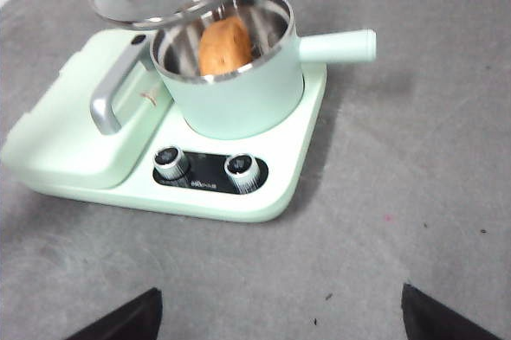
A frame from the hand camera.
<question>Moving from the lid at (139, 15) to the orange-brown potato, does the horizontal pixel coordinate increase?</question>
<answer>yes</answer>
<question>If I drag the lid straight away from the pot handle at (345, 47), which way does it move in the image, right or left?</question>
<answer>left</answer>
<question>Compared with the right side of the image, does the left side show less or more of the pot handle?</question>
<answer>less</answer>
